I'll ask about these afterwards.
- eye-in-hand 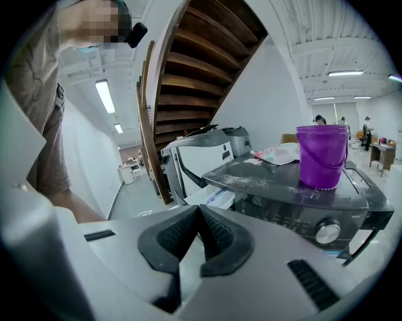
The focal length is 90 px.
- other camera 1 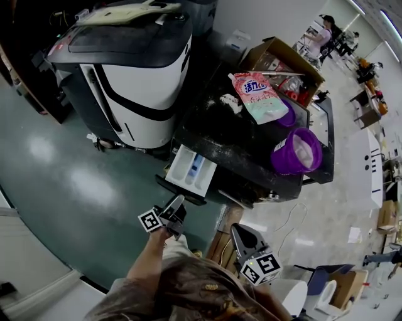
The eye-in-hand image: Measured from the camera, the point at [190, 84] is one hundred six centimetres away.
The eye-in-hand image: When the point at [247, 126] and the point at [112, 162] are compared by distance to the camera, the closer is the point at [247, 126].
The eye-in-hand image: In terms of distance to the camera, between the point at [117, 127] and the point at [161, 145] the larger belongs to the point at [117, 127].
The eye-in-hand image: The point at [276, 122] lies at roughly one hundred six centimetres from the camera.
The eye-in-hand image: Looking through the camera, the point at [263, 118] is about one hundred eighteen centimetres away.
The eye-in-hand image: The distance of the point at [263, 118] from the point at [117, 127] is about four hundred eighteen centimetres.
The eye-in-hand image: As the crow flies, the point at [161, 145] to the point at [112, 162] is two hundred seventy-four centimetres.
